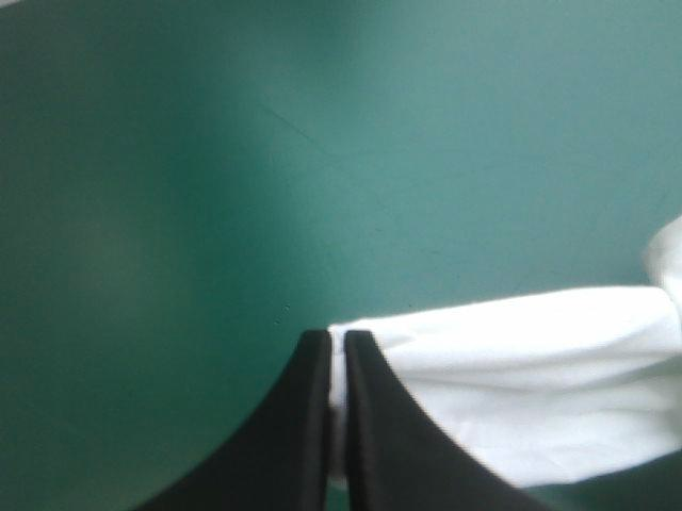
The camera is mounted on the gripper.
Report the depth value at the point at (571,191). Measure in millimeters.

approximately 397 millimeters

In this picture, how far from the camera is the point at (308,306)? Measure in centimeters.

approximately 38.5 centimeters

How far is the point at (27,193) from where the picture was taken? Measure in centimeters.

approximately 45.9 centimeters

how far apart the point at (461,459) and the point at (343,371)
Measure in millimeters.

approximately 39 millimeters

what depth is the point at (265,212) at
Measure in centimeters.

approximately 42.2 centimeters

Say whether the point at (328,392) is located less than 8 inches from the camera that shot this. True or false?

true

